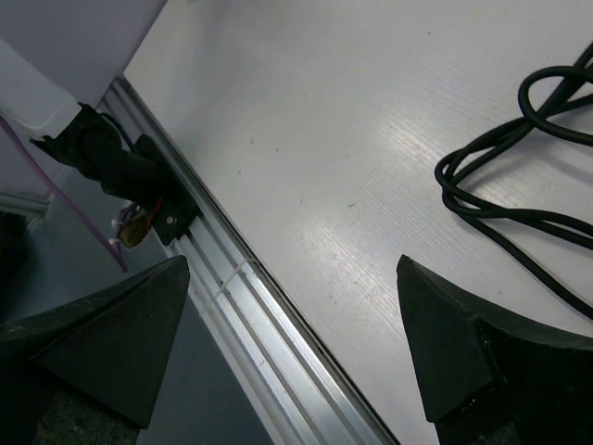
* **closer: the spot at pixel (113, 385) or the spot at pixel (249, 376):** the spot at pixel (113, 385)
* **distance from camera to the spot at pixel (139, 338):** 4.2 in
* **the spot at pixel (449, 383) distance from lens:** 3.7 in
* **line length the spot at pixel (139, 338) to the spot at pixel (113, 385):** 0.6 in
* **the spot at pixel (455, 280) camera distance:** 11.2 in
